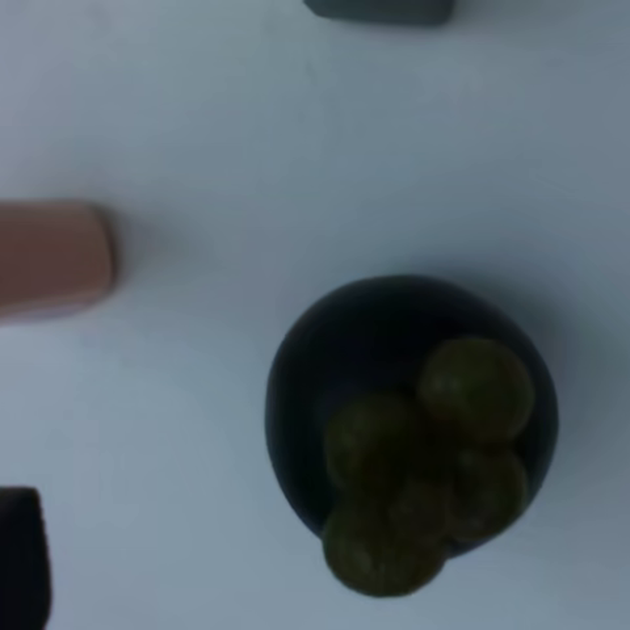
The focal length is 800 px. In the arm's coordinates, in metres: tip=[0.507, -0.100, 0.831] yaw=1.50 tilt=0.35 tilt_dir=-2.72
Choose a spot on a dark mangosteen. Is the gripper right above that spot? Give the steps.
Dark mangosteen: at (411, 420)
Spot straight below the gripper: (360, 473)
Offset right in the picture ≈ 0.008 m
Offset up in the picture ≈ 0.009 m
Picture right, in the arm's axes = (cos(yaw), sin(yaw)) = (cos(1.50), sin(1.50)) = (0.071, 0.997)
Picture up, in the arm's axes = (-sin(yaw), cos(yaw)) = (-0.997, 0.071)
Move = offset right * picture right + offset up * picture up = 0.008 * (0.071, 0.997) + 0.009 * (-0.997, 0.071) = (-0.008, 0.009) m
Target = tip + move = (0.507, -0.100) + (-0.008, 0.009) = (0.499, -0.091) m
Distance to move = sqrt((-0.008)^2 + 0.009^2) = 0.012 m
Lined up (within 0.02 m)? 0.012 < 0.02, so yes
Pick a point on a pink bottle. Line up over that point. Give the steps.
Pink bottle: at (4, 263)
Spot straight below the gripper: (360, 473)
Offset right in the picture ≈ -0.077 m
Offset up in the picture ≈ 0.037 m
Picture right, in the arm's axes = (cos(yaw), sin(yaw)) = (cos(1.50), sin(1.50)) = (0.071, 0.997)
Picture up, in the arm's axes = (-sin(yaw), cos(yaw)) = (-0.997, 0.071)
Move = offset right * picture right + offset up * picture up = -0.077 * (0.071, 0.997) + 0.037 * (-0.997, 0.071) = (-0.042, -0.074) m
Target = tip + move = (0.507, -0.100) + (-0.042, -0.074) = (0.465, -0.174) m
Distance to move = sqrt((-0.042)^2 + (-0.074)^2) = 0.085 m
Lined up before the move (within 0.02 m)? 0.085 >= 0.02, so no
